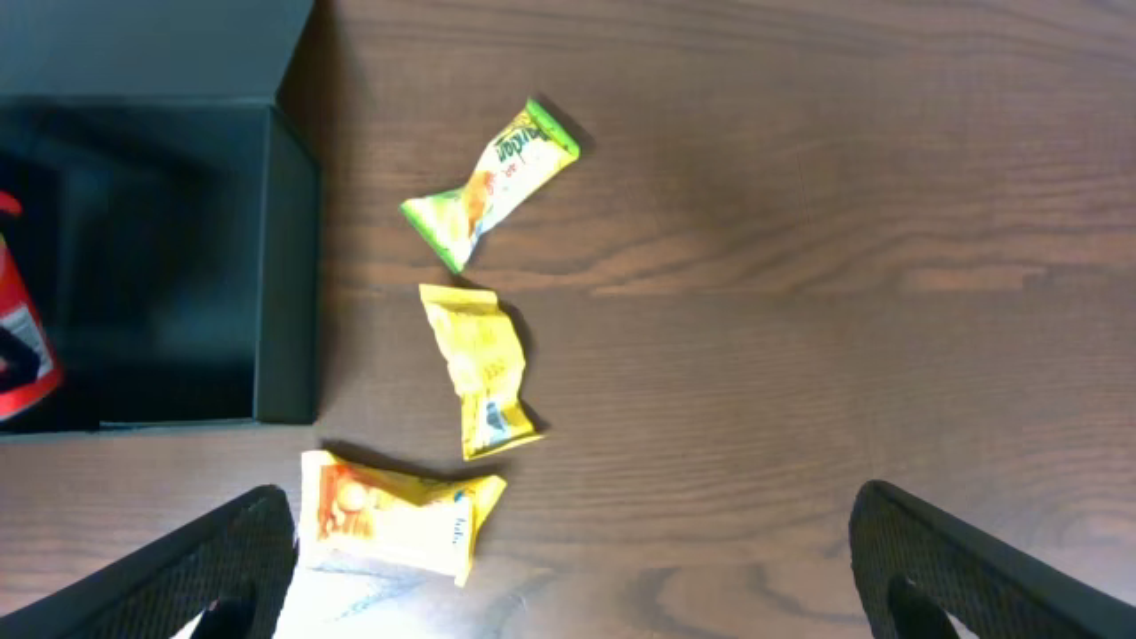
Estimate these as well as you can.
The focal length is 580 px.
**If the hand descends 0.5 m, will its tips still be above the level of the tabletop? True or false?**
False

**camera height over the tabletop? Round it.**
0.39 m

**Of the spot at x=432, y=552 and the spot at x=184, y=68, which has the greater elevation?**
The spot at x=184, y=68

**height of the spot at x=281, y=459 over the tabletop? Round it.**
0.00 m

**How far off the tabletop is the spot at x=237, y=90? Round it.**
0.08 m

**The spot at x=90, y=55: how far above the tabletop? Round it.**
0.06 m

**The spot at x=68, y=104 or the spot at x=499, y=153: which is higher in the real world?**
The spot at x=68, y=104

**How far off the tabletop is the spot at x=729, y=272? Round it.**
0.00 m

